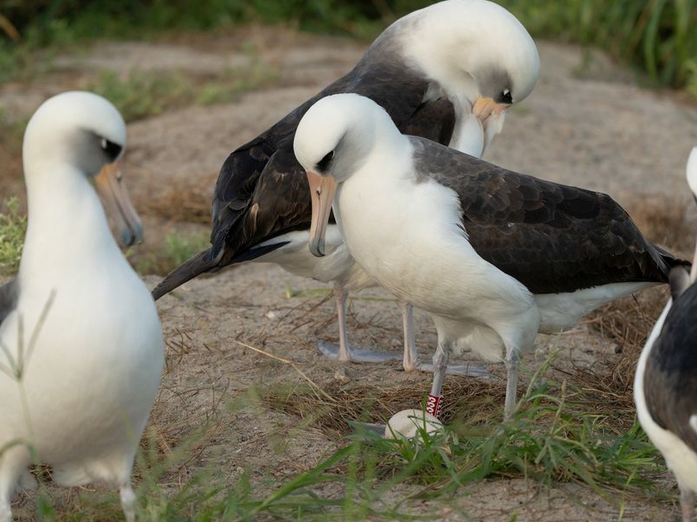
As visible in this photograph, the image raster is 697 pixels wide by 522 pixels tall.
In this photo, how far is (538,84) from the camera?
69.5 ft

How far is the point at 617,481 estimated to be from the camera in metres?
8.48

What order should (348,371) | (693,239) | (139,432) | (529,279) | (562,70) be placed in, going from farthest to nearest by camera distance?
(562,70) → (693,239) → (348,371) → (529,279) → (139,432)

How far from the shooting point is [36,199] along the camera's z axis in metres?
7.19

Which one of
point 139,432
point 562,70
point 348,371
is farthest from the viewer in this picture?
point 562,70

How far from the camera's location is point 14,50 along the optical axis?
2282 centimetres

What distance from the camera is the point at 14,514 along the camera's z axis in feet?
27.9

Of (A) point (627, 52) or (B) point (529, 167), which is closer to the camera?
(B) point (529, 167)

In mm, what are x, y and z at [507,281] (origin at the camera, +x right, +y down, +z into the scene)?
(611, 80, 9402)

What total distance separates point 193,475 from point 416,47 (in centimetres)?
398

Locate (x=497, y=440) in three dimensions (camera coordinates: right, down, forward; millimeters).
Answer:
(518, 622, 8472)

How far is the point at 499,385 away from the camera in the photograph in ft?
35.9

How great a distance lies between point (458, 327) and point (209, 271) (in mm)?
1312

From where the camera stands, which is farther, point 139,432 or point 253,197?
point 253,197

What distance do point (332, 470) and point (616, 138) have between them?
10805mm

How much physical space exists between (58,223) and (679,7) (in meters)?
14.7

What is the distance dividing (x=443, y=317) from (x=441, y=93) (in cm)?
234

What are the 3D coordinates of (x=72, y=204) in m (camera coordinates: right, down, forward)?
(-0.80, -0.17, 7.14)

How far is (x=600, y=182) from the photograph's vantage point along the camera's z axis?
56.6ft

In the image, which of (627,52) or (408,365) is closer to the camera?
(408,365)

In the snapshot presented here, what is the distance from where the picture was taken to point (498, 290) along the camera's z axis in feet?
30.6

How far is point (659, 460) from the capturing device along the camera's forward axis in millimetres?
8991

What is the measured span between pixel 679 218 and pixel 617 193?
1456mm
